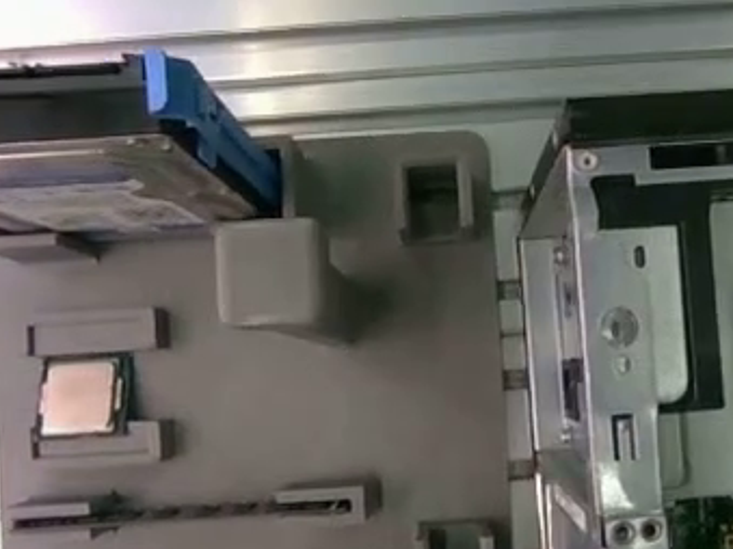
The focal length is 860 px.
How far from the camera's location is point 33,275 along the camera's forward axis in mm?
389

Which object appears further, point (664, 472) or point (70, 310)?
point (70, 310)

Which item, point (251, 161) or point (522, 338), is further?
point (522, 338)

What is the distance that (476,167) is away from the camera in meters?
0.38

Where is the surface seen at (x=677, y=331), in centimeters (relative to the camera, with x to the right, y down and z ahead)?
(7.5, 1.4, 20.0)

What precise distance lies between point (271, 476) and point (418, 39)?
0.20m

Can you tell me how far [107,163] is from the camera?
25.6 cm

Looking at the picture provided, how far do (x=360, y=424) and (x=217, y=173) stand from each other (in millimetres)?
137

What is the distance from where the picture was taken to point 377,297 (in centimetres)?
37.3

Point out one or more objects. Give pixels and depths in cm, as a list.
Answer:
- processor chip (83, 400): 37.1 cm

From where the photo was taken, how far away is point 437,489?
361 millimetres

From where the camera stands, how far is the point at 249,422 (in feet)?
1.22

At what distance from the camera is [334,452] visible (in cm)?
36.7

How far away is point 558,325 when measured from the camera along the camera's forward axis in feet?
1.17

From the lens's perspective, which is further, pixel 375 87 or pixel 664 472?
pixel 375 87

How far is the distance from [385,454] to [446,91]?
0.16m

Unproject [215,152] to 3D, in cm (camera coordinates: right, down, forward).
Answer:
(-4.5, -3.6, 26.8)

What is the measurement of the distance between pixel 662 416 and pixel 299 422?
0.635 feet
